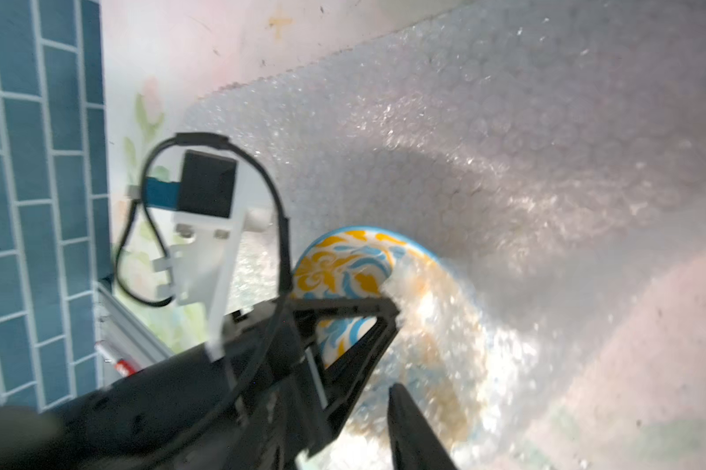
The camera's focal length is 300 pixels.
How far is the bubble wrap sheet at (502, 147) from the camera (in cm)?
15.0
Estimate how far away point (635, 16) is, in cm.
12.5
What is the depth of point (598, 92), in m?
0.135
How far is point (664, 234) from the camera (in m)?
0.131
